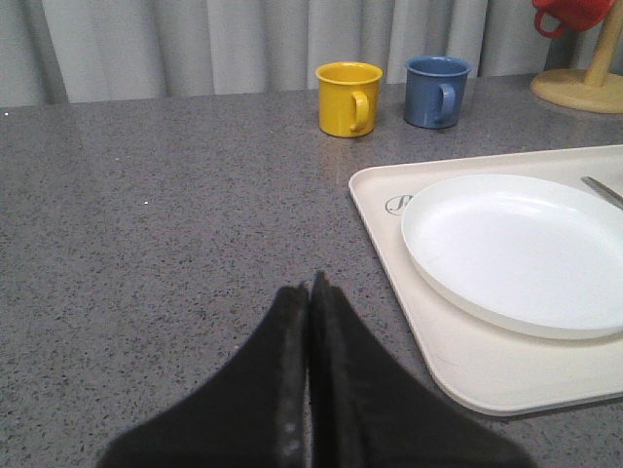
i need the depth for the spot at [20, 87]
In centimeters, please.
I'd say 65 cm.

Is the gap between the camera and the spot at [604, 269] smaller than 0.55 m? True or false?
true

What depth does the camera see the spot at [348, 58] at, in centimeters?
Maybe 72 cm.

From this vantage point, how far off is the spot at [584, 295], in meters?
Roughly 0.34 m.

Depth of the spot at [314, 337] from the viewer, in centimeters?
11 cm from the camera.

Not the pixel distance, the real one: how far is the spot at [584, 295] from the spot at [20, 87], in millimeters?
roughly 701 mm

